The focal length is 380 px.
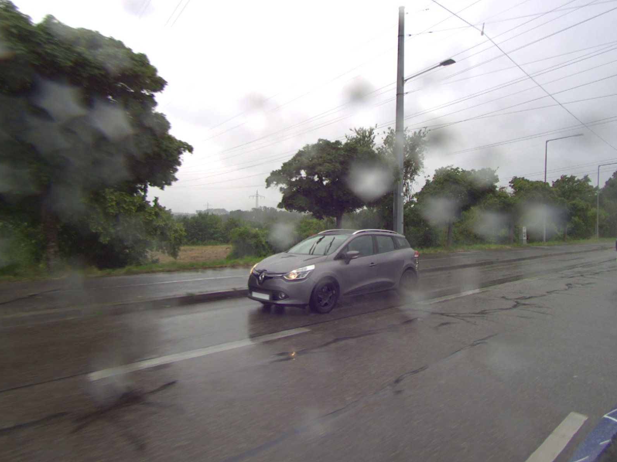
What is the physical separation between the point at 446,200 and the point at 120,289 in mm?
16746

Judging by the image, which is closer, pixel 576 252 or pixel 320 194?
pixel 320 194

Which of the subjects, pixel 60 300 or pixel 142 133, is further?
pixel 142 133

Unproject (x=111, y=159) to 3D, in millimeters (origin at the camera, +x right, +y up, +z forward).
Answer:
(-4811, 1689, 9344)

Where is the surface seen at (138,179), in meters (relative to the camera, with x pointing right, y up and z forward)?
(-4.81, 1.40, 10.85)

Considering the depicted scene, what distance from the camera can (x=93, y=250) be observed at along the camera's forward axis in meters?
30.1

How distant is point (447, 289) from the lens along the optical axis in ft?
30.5

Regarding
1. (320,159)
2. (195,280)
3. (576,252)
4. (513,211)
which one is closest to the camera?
(195,280)

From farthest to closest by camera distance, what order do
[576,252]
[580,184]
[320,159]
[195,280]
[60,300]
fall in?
[580,184] → [576,252] → [320,159] → [195,280] → [60,300]

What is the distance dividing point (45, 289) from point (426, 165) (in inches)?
786

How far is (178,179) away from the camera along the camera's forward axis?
11763 mm

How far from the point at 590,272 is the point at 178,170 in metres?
14.2

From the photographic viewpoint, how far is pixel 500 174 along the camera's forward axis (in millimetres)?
20247

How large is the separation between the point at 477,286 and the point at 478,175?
12.2m

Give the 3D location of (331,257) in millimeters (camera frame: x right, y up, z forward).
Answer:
(432, -465, 7077)

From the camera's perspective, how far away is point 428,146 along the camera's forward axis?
22.0 meters

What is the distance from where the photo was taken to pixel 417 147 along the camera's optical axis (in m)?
23.5

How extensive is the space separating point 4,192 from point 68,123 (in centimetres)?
215

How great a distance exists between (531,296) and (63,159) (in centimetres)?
1077

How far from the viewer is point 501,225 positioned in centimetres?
2830

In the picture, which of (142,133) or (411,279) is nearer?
(411,279)

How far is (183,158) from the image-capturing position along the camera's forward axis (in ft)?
36.9

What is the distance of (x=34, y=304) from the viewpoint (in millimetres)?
6501
